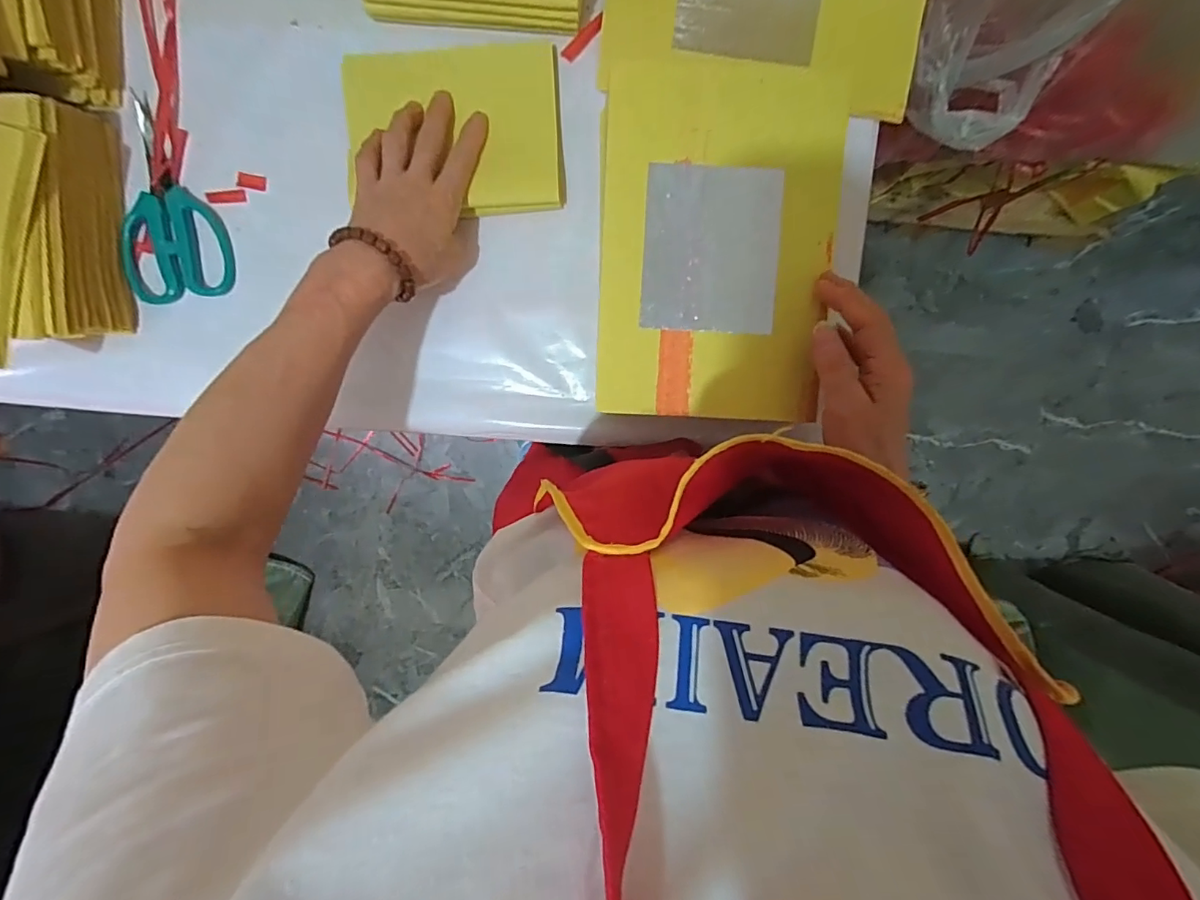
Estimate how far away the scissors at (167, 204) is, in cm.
40.8
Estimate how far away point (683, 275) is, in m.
0.343
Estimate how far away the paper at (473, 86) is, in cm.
39.2
